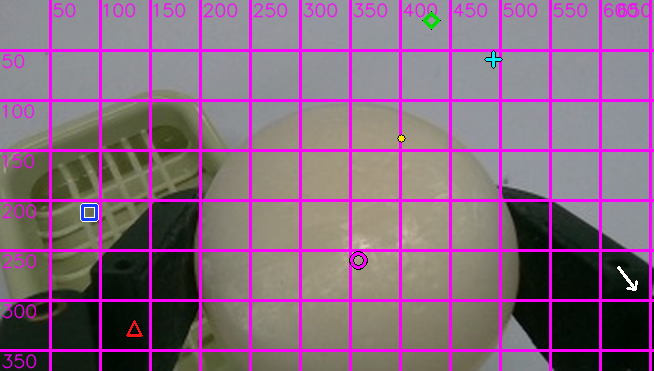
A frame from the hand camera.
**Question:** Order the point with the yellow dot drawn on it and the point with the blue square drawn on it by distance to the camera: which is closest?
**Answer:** The point with the yellow dot drawn on it.

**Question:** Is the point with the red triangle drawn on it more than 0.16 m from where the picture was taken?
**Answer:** No.

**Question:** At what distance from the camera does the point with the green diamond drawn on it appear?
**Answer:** Around 0.26 m.

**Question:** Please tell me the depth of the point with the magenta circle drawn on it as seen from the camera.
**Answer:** Around 0.07 m.

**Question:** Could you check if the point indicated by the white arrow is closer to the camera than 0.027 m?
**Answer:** No.

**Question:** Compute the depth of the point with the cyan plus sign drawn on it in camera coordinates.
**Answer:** Around 0.25 m.

